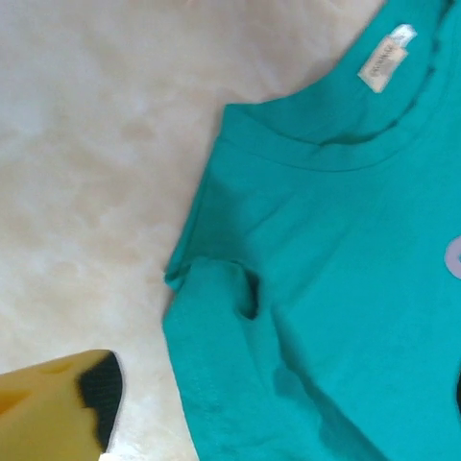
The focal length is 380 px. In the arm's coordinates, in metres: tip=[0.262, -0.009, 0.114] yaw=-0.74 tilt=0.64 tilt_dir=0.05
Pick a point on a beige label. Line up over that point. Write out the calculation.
Beige label: at (376, 72)
Going straight down, the gripper lands at: (192, 300)
Error right in the picture ≈ 0.106 m
Error up in the picture ≈ 0.128 m
Picture right, in the arm's axes = (cos(yaw), sin(yaw)) = (cos(-0.74), sin(-0.74)) = (0.738, -0.674)
Picture up, in the arm's axes = (-sin(yaw), cos(yaw)) = (0.674, 0.738)
Move = error right × picture right + error up × picture up = 0.106 × (0.738, -0.674) + 0.128 × (0.674, 0.738) = (0.164, 0.023) m
New position = tip + move = (0.262, -0.009) + (0.164, 0.023) = (0.426, 0.014) m
Distance to move = √(0.164² + 0.023²) = 0.166 m
Lined up already (within 0.02 m)? 0.166 ≥ 0.02, so no
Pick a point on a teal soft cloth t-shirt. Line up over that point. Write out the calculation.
Teal soft cloth t-shirt: at (376, 239)
Going straight down, the gripper lands at: (192, 300)
Error right in the picture ≈ 0.110 m
Error up in the picture ≈ 0.030 m
Picture right, in the arm's axes = (cos(yaw), sin(yaw)) = (cos(-0.74), sin(-0.74)) = (0.738, -0.674)
Picture up, in the arm's axes = (-sin(yaw), cos(yaw)) = (0.674, 0.738)
Move = error right × picture right + error up × picture up = 0.110 × (0.738, -0.674) + 0.030 × (0.674, 0.738) = (0.101, -0.052) m
New position = tip + move = (0.262, -0.009) + (0.101, -0.052) = (0.363, -0.061) m
Distance to move = √(0.101² + (-0.052)²) = 0.114 m
Lined up already (within 0.02 m)? 0.114 ≥ 0.02, so no
